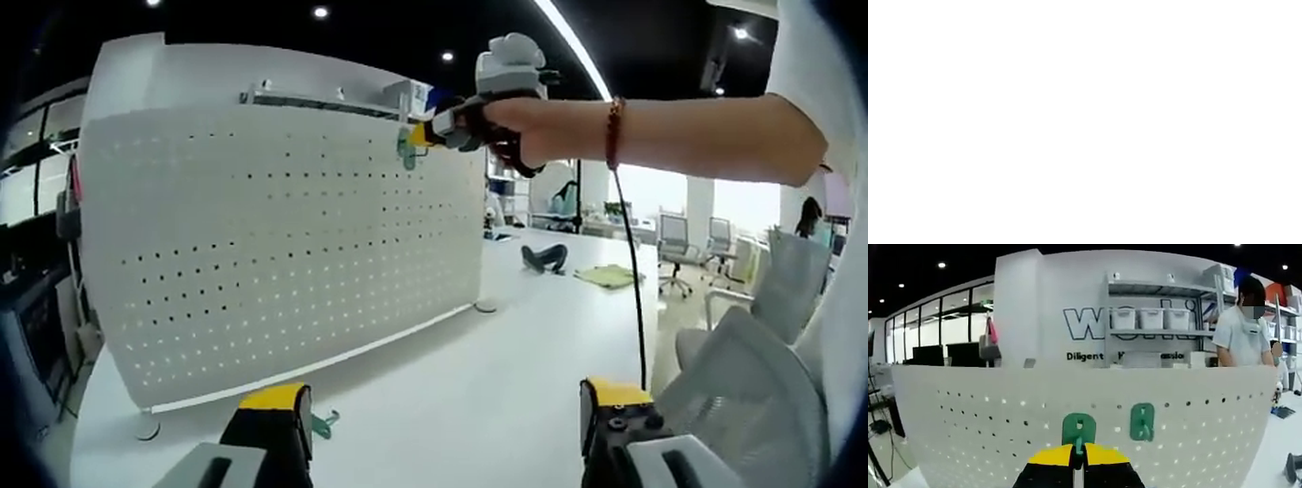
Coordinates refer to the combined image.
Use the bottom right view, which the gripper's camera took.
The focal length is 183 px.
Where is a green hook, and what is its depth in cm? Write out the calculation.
Pixel: (1078, 428)
Edge pixels: (1061, 433), (1095, 433)
Size in pixels = 1095 - 1061 = 34 px
Actual size ≈ 2.5 cm
Distance from the camera = focal length * actual size / size in pixels = 183 * 2.5 / 34 = 13.5 cm
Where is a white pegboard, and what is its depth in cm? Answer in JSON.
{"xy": [1014, 431], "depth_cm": 20.1}
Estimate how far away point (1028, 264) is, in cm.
237.4
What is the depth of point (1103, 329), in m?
2.572
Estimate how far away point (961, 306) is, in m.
3.335
